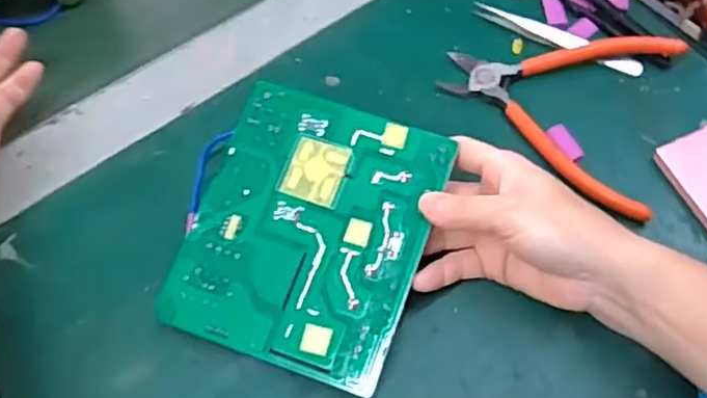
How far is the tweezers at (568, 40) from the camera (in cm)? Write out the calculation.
Edges: (476, 9), (642, 70)
True span across the view ≈ 11.5 cm
Span in the image = sqrt((642 - 476)^2 + (70 - 9)^2) = 177 px
Focal length ≈ 660 px
Depth = focal length * true span / span in the image = 660 * 11.5 / 177 = 42.9 cm
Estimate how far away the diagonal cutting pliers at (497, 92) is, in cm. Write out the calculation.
Edges: (447, 53), (684, 53)
True span across the view ≈ 14.4 cm
Span in the image = 684 - 447 = 237 px
Depth = focal length * true span / span in the image = 660 * 14.4 / 237 = 40.1 cm
